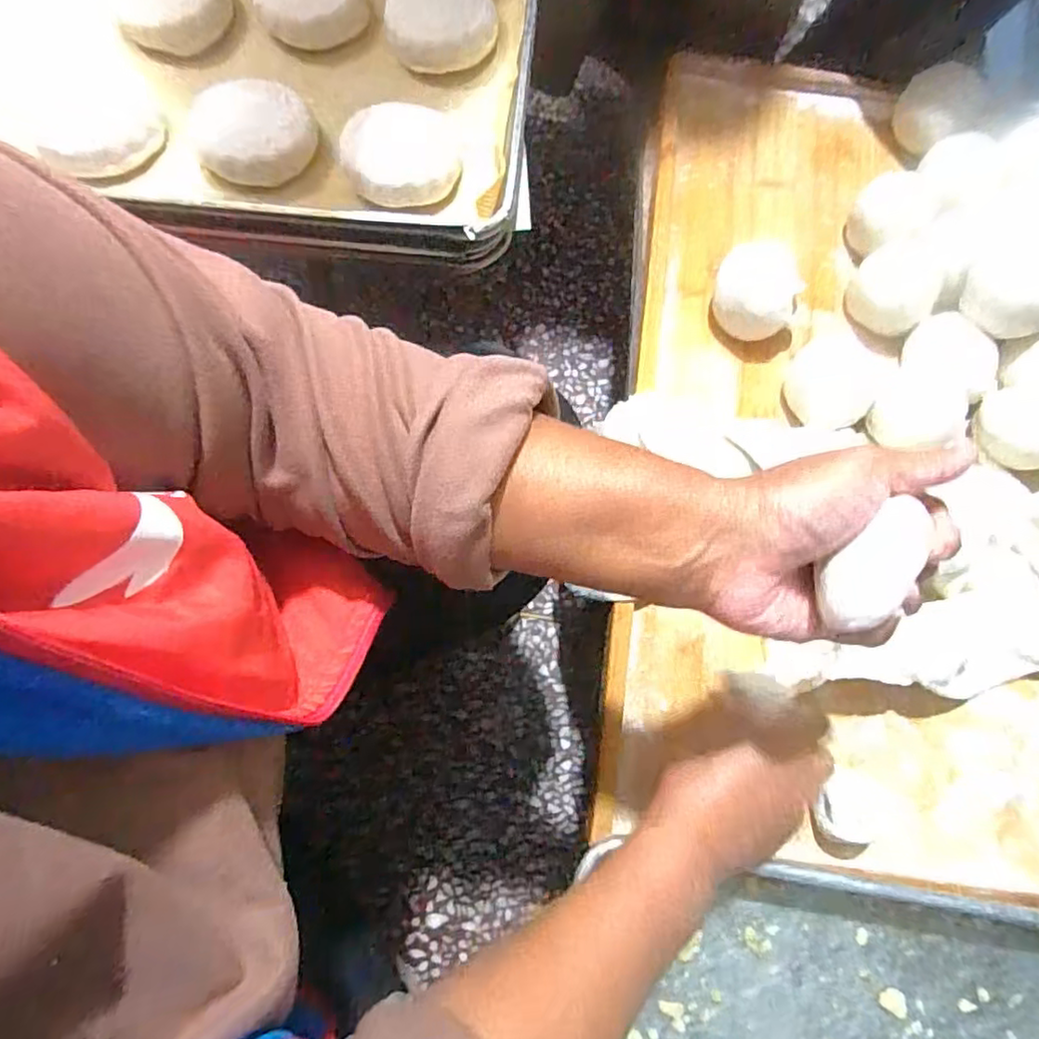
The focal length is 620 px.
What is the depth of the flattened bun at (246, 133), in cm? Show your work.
Edge pixels: (188, 132), (319, 132)
Real size: about 9.5 cm
Size in pixels = 319 - 188 = 131 px
Distance = focal length * real size / size in pixels = 620 * 9.5 / 131 = 45.0 cm
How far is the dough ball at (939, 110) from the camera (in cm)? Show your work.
Edge pixels: (892, 134), (984, 82)
Real size: about 9.5 cm
Size in pixels = sqrt((984 - 892)^2 + (134 - 82)^2) = 106 px
Distance = focal length * real size / size in pixels = 620 * 9.5 / 106 = 55.6 cm
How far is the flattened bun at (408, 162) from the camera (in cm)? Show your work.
Edge pixels: (338, 158), (461, 158)
Real size: about 8.9 cm
Size in pixels = 461 - 338 = 123 px
Distance = focal length * real size / size in pixels = 620 * 8.9 / 123 = 44.9 cm
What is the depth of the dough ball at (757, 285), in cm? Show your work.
Edge pixels: (757, 241), (757, 342)
Real size: about 8.3 cm
Size in pixels = 342 - 241 = 101 px
Distance = focal length * real size / size in pixels = 620 * 8.3 / 101 = 51.0 cm
